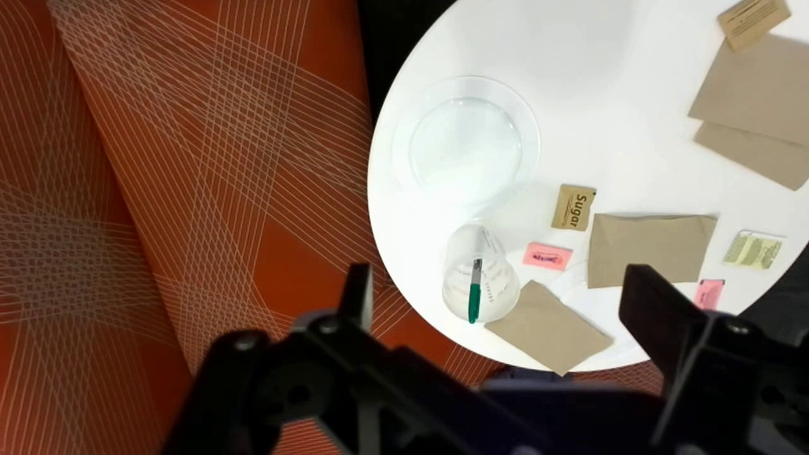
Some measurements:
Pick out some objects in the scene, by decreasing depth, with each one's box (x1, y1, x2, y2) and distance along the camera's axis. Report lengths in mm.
orange patterned chair: [0, 0, 499, 454]; 893 mm
brown paper napkin: [485, 281, 612, 375]; 697 mm
pink sweetener packet: [694, 279, 725, 310]; 669 mm
pink sweetener packet: [523, 242, 573, 270]; 650 mm
yellow sweetener packet: [723, 231, 784, 270]; 635 mm
brown paper napkin: [588, 214, 717, 288]; 634 mm
brown sugar packet: [552, 185, 596, 231]; 619 mm
clear plastic cup: [442, 224, 520, 323]; 601 mm
green marker: [468, 258, 482, 324]; 559 mm
brown paper napkin: [689, 34, 809, 190]; 542 mm

